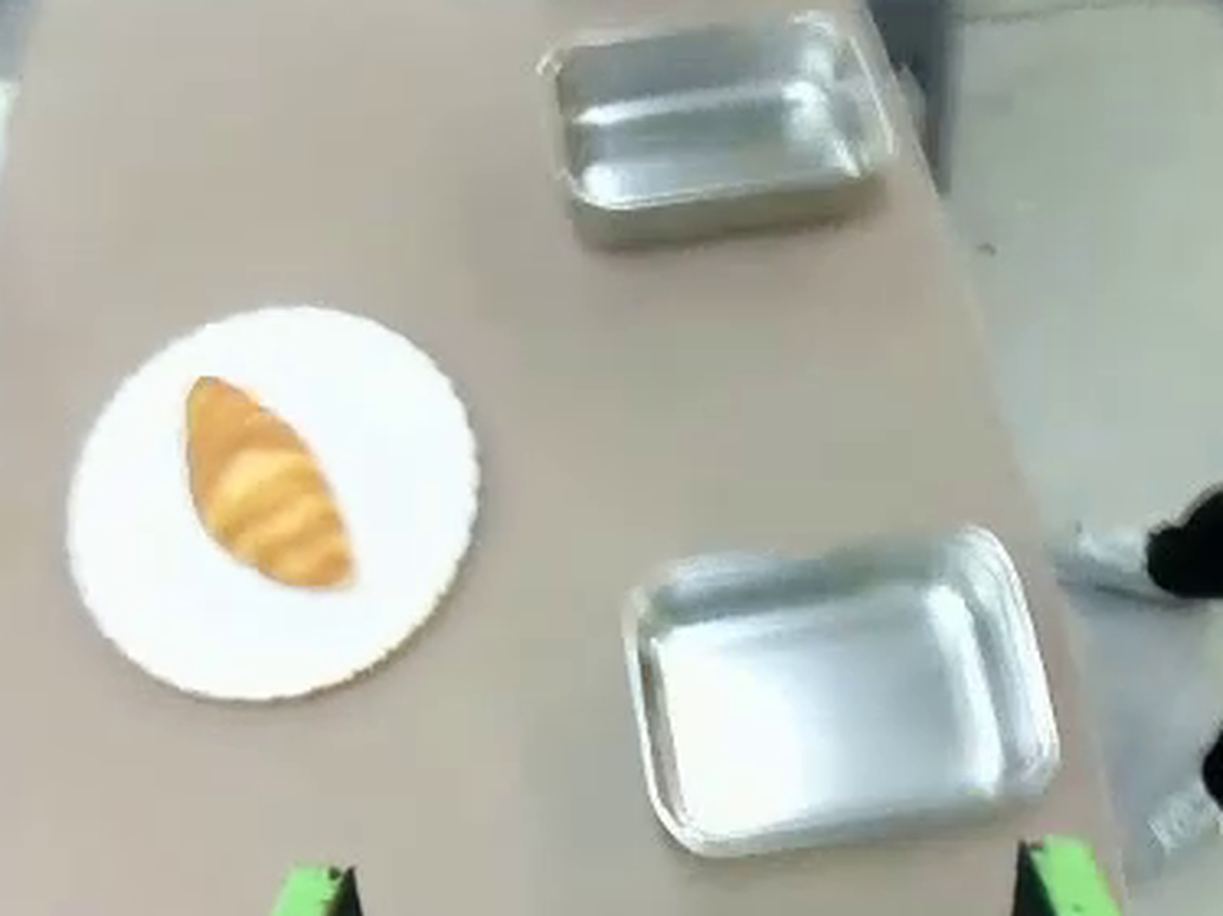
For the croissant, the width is 65 mm.
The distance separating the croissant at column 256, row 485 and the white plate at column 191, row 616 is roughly 79 mm.
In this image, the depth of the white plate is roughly 581 mm.
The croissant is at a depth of 566 mm.
